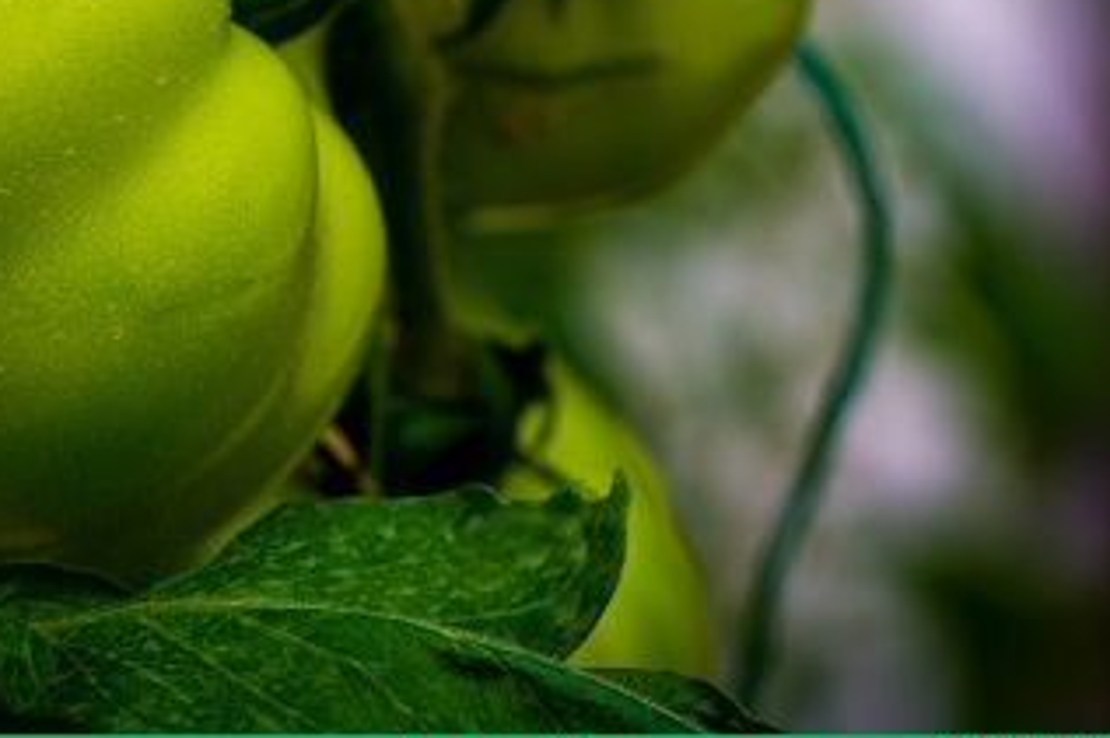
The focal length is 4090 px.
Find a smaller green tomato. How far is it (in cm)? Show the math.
Position in the image: (653, 533)
Edge pixels: (547, 372), (684, 673)
Size in the image = √((684 - 547)² + (673 - 372)²) = 331 px
True size ≈ 3.2 cm
Distance = focal length · true size / size in the image = 4090 · 3.2 / 331 = 39.5 cm
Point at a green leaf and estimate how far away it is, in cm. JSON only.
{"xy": [320, 631], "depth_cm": 33.1}
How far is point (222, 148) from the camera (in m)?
0.330
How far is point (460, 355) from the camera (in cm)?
38.9
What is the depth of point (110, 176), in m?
0.328
